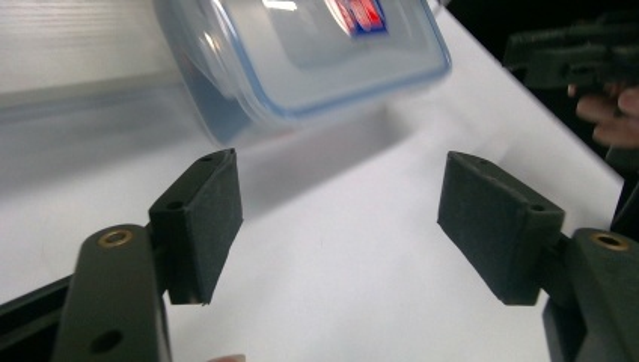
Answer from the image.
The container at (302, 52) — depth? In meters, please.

0.161

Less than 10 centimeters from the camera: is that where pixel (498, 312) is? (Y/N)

N.

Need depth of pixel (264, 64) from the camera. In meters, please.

0.145

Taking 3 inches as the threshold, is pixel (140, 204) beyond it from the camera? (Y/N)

Y.

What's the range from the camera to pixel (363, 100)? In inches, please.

7.2

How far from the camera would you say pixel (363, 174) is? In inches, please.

9.7

